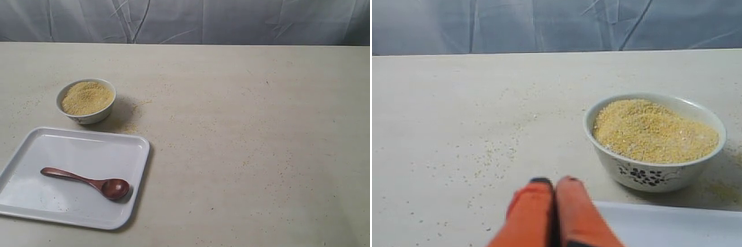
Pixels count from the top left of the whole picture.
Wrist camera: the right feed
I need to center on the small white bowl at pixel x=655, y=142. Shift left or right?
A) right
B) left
A

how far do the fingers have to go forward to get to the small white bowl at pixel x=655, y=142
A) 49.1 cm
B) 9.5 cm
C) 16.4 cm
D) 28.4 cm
D

